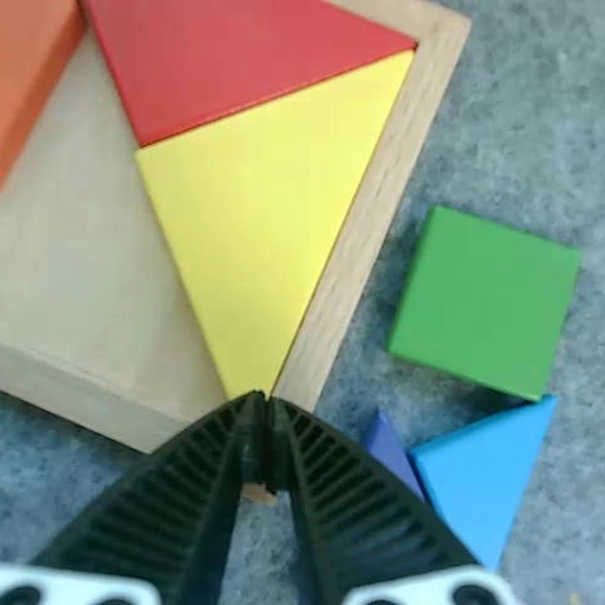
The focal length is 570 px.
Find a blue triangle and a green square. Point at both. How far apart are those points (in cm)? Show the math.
Blue triangle: at (473, 469), depth ≈ 12.4 cm
Green square: at (482, 314), depth ≈ 12.6 cm
Difference across the image ≈ 3.4 cm
Depth difference = 12.6 − 12.4 = 0.2 cm
Total distance = √(difference across the image² + depth difference²) = √(3.4² + 0.2²) = 3.4 cm
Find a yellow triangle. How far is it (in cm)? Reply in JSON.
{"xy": [252, 189], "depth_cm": 12.8}
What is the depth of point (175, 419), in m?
0.12
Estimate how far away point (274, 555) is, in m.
0.13
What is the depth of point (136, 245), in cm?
13.4
